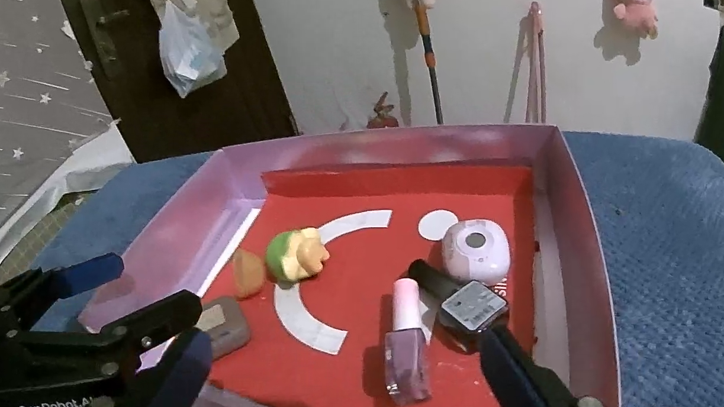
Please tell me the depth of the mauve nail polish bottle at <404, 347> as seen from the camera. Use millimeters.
Approx. 179 mm

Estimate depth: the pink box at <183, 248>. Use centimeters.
Approx. 31.0 cm

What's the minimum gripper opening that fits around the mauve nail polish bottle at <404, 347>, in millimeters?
Approx. 21 mm

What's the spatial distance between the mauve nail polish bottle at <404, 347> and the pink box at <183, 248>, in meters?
Approx. 0.226 m

